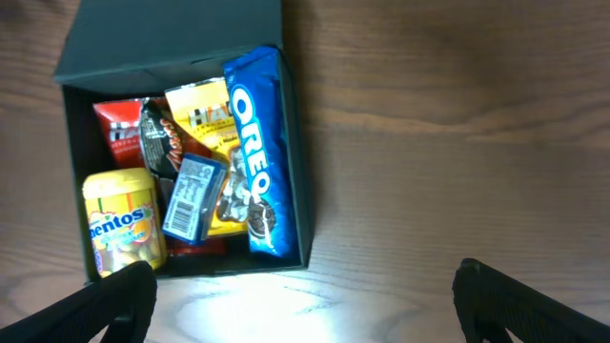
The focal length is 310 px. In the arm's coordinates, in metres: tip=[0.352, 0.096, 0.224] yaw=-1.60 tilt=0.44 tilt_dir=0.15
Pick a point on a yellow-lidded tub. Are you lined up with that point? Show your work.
Yellow-lidded tub: at (119, 194)
Where the gripper would land: (321, 202)
Gap right in the image ≈ -0.166 m
Gap up in the image ≈ 0.013 m
Image right, in the arm's axes = (cos(yaw), sin(yaw)) = (cos(-1.60), sin(-1.60)) = (-0.029, -1.000)
Image up, in the arm's axes = (-sin(yaw), cos(yaw)) = (1.000, -0.029)
Move = gap right × image right + gap up × image up = -0.166 × (-0.029, -1.000) + 0.013 × (1.000, -0.029) = (0.018, 0.166) m
Target = tip + move = (0.352, 0.096) + (0.018, 0.166) = (0.370, 0.262) m
Distance to move = √(0.018² + 0.166²) = 0.167 m
Lined up (within 0.02 m)? 0.167 ≥ 0.02, so no
